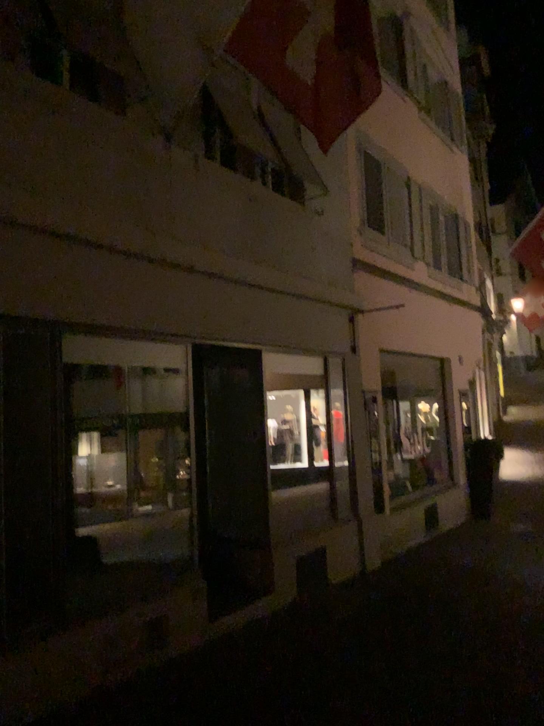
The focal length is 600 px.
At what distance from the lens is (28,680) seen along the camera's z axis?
134 inches

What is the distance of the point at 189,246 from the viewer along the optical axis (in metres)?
4.89

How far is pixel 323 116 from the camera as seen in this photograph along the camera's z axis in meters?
3.90

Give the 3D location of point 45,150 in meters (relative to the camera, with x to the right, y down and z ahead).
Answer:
(-1.43, -1.30, 3.82)

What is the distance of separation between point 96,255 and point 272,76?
177 centimetres

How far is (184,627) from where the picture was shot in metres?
4.49

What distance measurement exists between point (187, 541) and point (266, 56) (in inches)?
143

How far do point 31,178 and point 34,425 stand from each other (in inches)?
59.3

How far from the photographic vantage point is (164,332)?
4.62 m

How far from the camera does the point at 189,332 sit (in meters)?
4.84

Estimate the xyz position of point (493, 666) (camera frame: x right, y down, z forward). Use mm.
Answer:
(1565, 2190, 4246)

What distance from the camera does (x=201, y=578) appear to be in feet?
15.3

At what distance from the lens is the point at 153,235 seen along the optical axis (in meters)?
4.59

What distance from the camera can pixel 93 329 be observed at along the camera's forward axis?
409 centimetres

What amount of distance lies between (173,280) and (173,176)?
886mm

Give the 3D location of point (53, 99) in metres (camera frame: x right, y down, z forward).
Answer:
(-1.42, -1.67, 3.94)
